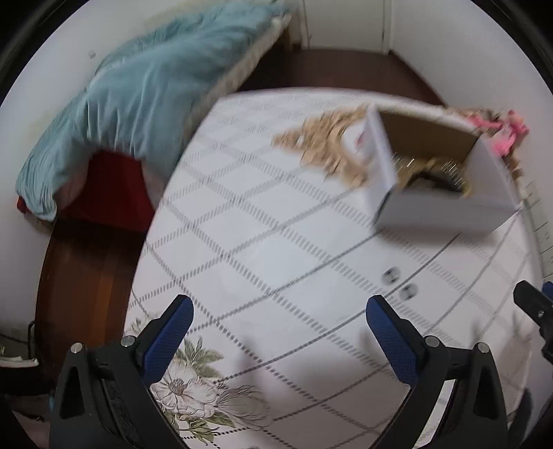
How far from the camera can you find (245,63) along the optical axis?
1.682 feet

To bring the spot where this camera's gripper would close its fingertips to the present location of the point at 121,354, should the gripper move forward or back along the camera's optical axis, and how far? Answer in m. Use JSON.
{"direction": "back", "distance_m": 0.077}

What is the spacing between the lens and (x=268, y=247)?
21.5 centimetres

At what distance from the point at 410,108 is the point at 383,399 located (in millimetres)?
447

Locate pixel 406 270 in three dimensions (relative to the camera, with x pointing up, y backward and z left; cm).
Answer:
(-3.5, -18.3, -12.9)

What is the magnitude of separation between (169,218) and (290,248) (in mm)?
163

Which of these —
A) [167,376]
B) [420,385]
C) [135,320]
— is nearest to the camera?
[420,385]

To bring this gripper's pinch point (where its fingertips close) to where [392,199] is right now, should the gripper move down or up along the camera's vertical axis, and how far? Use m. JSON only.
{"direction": "up", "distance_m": 0.064}

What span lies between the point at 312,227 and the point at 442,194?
0.438 feet

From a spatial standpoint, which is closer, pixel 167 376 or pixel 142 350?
pixel 142 350

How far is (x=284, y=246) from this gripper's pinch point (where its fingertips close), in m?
0.087

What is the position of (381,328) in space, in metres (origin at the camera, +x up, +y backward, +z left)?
(-0.047, -0.090, -0.052)

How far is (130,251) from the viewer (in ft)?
2.518

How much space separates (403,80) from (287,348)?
1.920 meters

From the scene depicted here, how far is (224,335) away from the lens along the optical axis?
0.183 meters

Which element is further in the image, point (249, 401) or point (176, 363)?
point (176, 363)

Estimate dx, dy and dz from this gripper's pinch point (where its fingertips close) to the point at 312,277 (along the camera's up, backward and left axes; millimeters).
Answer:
(-6, -66, -32)

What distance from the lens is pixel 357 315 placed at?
0.175m

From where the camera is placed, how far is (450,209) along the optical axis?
0.148m

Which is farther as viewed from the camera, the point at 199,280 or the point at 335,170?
the point at 335,170

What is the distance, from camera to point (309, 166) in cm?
25.4

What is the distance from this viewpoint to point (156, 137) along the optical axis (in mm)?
262

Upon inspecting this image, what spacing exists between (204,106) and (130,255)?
28.11 inches

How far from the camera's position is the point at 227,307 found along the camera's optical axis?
195 millimetres

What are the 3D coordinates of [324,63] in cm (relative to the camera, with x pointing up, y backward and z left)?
(145.8, -133.3, -39.4)

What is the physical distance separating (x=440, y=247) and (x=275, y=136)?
10.35 inches

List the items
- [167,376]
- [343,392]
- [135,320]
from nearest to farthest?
1. [343,392]
2. [167,376]
3. [135,320]
